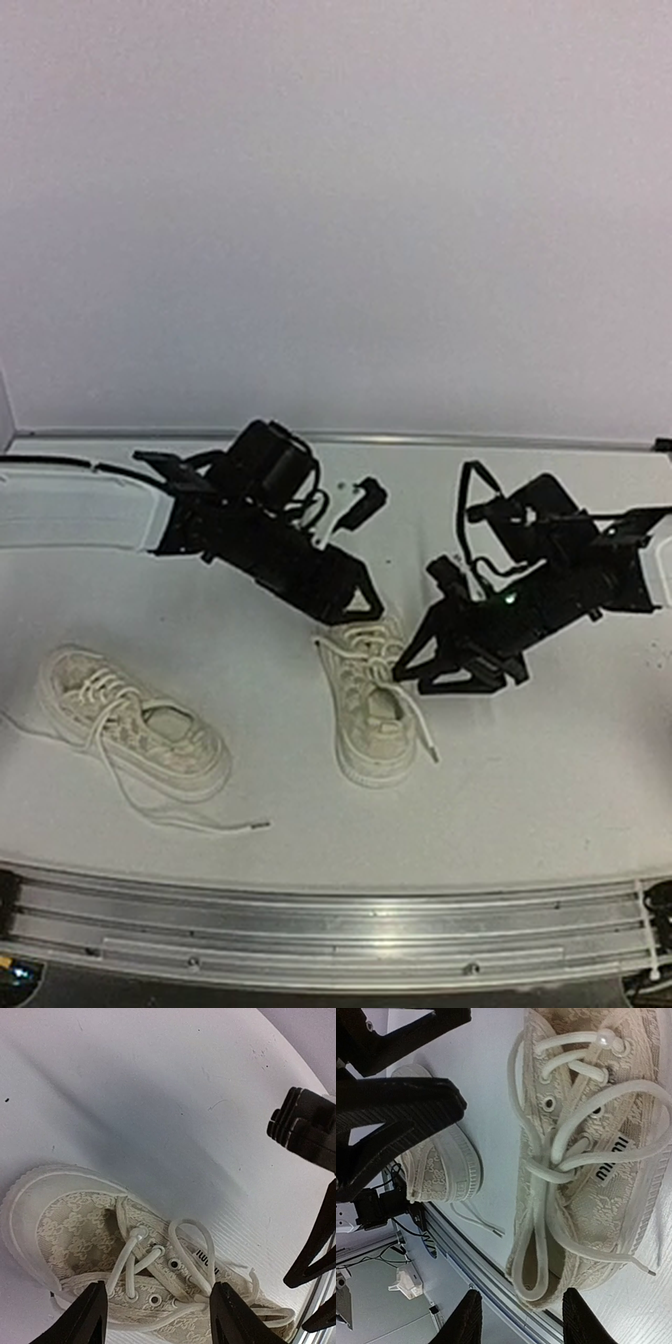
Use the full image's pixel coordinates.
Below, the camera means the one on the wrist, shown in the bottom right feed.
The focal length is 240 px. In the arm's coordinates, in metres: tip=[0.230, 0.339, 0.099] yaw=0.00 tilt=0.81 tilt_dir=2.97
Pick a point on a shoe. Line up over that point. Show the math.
Shoe: pixel (612, 1183)
Going straight down, the gripper lands at: (575, 1260)
Offset right in the picture ≈ 0.008 m
Offset up in the picture ≈ 0.042 m
Picture right, in the arm's axes = (cos(yaw), sin(yaw)) = (cos(0.00), sin(0.00)) = (1.000, 0.000)
Picture up, in the arm's axes = (-sin(yaw), cos(yaw)) = (0.000, 1.000)
Move = offset right × picture right + offset up × picture up = 0.008 × (1.000, 0.000) + 0.042 × (0.000, 1.000) = (0.008, 0.042) m
Goal = tip + move = (0.230, 0.339) + (0.008, 0.042) = (0.238, 0.381) m
Distance to move = √(0.008² + 0.042²) = 0.043 m
Lined up before moving (within 0.02 m)? 0.043 ≥ 0.02, so no
